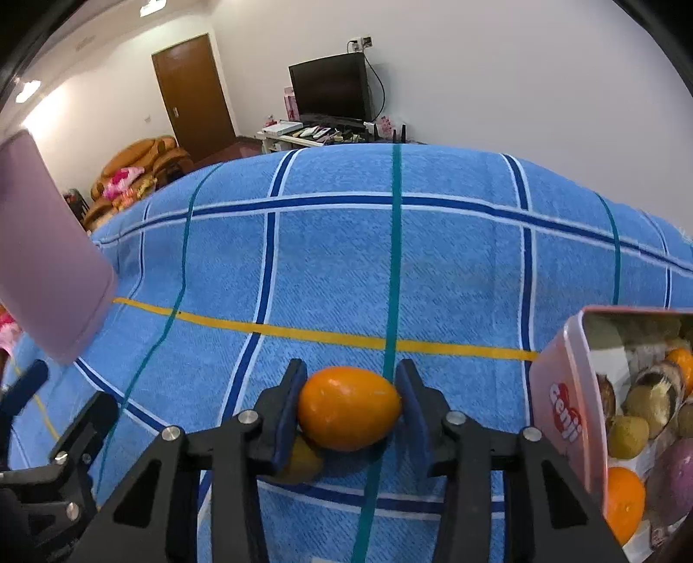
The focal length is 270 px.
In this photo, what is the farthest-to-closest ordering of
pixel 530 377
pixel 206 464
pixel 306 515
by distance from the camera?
pixel 530 377 → pixel 306 515 → pixel 206 464

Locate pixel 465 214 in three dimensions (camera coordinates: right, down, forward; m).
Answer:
(0.066, -0.047, 0.135)

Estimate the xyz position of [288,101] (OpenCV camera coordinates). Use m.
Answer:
(-0.503, -1.645, 1.730)

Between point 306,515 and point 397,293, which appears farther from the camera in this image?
point 397,293

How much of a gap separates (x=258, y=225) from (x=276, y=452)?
139 mm

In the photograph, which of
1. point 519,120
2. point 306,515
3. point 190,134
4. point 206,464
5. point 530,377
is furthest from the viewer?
point 190,134

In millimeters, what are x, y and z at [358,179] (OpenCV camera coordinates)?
(6, -72, 150)

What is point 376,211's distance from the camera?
14.6 centimetres

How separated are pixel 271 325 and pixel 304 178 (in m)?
0.095

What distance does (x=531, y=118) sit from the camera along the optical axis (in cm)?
69.4

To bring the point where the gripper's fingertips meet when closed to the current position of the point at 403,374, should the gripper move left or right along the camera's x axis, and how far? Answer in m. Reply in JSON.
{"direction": "right", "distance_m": 0.021}

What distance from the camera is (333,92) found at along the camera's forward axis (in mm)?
1296

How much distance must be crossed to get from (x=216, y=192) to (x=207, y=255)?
50mm

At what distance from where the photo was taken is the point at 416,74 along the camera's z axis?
0.953 meters

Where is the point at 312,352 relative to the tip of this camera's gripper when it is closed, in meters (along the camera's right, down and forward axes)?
(-0.020, -0.008, 0.008)

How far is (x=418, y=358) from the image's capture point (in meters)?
0.127

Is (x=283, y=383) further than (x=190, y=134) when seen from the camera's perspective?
No

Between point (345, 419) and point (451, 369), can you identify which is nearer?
point (345, 419)

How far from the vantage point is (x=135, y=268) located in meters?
0.205

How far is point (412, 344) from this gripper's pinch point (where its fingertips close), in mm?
34

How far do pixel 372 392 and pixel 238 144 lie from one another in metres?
4.480

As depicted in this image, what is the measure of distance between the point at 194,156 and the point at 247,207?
434.2 centimetres

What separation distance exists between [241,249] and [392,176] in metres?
0.108

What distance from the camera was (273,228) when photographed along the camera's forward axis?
160 mm

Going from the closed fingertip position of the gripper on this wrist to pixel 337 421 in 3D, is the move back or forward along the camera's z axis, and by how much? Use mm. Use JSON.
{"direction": "back", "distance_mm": 42}

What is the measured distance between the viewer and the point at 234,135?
3393 mm

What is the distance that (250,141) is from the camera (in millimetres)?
3158
